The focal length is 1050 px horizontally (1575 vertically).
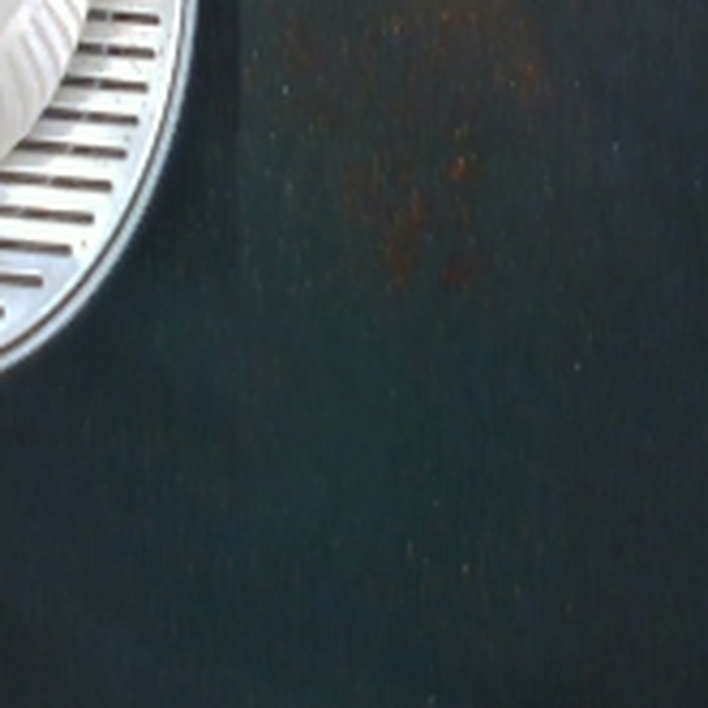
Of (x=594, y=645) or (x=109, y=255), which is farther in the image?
(x=594, y=645)

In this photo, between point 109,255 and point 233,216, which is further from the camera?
point 233,216

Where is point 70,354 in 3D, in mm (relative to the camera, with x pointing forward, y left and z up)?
(290, 78, 0)

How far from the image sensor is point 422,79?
0.294 metres

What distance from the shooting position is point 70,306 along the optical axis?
26.5cm

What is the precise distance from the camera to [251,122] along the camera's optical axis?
0.292m

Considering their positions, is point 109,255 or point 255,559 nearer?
point 109,255

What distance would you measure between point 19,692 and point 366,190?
13.3 cm

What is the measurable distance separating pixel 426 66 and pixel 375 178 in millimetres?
25

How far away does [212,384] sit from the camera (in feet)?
0.956

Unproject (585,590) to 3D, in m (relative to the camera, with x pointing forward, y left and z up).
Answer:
(0.294, -0.065, -0.044)

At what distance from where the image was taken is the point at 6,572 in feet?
0.947

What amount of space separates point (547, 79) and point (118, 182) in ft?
0.389

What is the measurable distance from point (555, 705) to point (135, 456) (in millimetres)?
126

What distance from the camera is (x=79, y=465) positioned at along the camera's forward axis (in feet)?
0.951

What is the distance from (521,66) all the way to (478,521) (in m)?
0.085

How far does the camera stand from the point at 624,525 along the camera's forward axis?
0.295 meters

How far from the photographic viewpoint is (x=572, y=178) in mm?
295

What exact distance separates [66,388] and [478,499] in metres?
0.116

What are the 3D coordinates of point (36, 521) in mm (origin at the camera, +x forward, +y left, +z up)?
(289, 87, -31)

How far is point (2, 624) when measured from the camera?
288mm
